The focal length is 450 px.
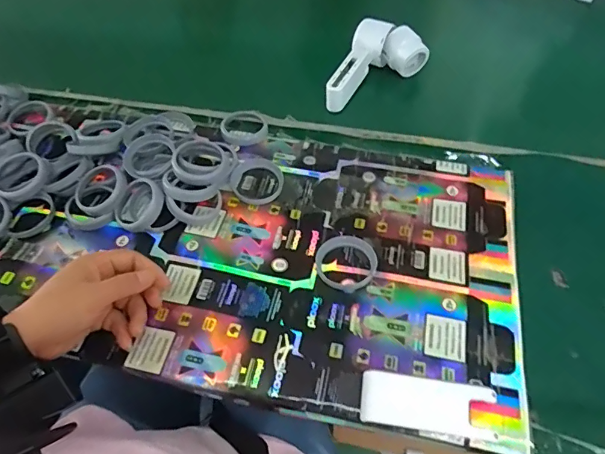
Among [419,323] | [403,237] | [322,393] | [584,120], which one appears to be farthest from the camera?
[584,120]

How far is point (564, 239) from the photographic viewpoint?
1.549ft

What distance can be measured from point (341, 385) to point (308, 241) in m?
0.15

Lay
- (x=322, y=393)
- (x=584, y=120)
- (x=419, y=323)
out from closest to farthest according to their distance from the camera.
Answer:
(x=322, y=393), (x=419, y=323), (x=584, y=120)

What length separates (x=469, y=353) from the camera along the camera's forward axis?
15.72 inches

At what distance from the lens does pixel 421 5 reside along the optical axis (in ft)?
4.54

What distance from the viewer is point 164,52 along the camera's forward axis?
127.8cm

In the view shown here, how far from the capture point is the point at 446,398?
364 millimetres

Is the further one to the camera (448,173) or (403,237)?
(448,173)

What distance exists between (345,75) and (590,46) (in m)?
0.69

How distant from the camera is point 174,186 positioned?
1.545 feet

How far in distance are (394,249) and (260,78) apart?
1118 mm

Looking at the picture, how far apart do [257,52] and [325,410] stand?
47.17 inches

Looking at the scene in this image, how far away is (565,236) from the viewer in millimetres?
474

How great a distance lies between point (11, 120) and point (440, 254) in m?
0.57

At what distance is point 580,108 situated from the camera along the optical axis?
104.5 cm

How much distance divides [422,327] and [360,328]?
5.6 cm

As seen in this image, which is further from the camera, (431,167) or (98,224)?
(431,167)

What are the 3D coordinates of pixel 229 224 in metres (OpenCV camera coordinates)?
(-0.080, -0.003, 0.486)

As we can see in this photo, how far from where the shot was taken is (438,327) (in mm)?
414

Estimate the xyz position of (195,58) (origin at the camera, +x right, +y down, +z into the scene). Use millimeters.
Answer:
(-322, -505, 1341)

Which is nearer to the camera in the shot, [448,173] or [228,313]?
[228,313]

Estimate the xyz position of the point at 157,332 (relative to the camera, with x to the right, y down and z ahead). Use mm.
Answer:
(-134, 97, 411)
